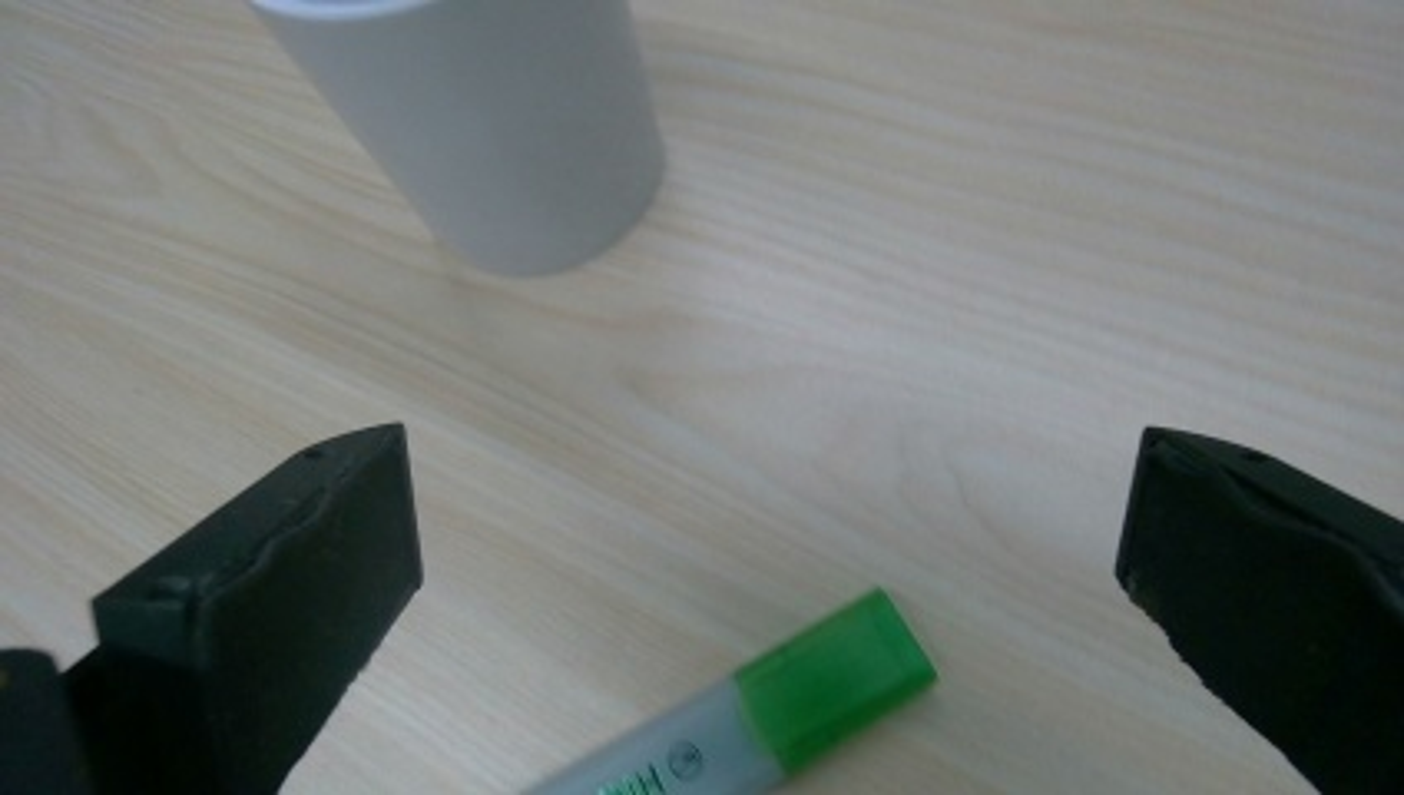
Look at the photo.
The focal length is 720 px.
1. What depth does the camera see the bright green cap located at (849,667) at? Report lengths in mm. Roughly is fine.
157
2. Need to know how long the bright green cap located at (849,667) is before moving on. Report lengths in mm. Roughly is fine.
41
3. Straight-line distance, the bright green cap located at (849,667) to the marker located at (740,737)? Report lengths in mm. Roughly is fine.
28
4. Can you estimate how wide the bright green cap located at (849,667) actually is? Report lengths in mm. Roughly is fine.
23
